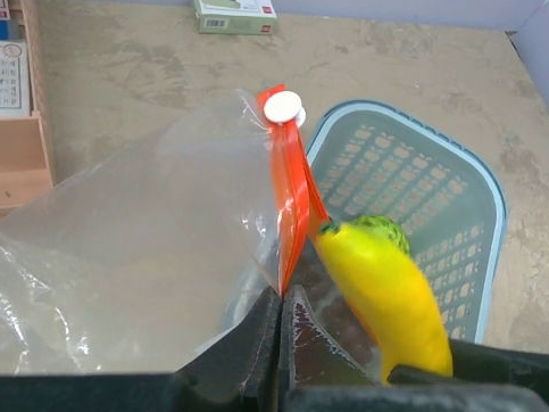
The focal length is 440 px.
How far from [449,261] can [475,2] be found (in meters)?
0.570

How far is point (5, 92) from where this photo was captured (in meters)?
0.464

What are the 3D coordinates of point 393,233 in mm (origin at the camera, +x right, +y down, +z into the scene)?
(128, 30, 467)

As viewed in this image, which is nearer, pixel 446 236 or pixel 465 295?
pixel 465 295

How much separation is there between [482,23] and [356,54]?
0.327 meters

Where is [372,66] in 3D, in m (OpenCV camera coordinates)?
(0.156, -0.222, 0.701)

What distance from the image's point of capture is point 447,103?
2.339 feet

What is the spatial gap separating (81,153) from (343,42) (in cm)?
43.2

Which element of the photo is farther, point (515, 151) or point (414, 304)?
point (515, 151)

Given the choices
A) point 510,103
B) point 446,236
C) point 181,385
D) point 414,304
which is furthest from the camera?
point 510,103

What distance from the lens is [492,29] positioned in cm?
85.3

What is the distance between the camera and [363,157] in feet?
1.516

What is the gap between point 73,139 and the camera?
0.507m

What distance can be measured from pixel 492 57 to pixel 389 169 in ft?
1.684

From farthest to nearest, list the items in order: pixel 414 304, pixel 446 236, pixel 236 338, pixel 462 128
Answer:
pixel 462 128
pixel 446 236
pixel 414 304
pixel 236 338

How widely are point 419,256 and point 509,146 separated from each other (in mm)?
345

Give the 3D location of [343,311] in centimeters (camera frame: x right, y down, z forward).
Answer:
(7.3, 11.0, 45.6)

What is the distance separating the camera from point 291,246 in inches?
5.27

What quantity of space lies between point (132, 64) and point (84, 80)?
0.204 ft

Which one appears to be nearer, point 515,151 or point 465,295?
point 465,295

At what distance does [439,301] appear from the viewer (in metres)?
0.429

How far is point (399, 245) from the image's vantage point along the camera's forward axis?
1.530 feet

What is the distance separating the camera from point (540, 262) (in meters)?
0.617
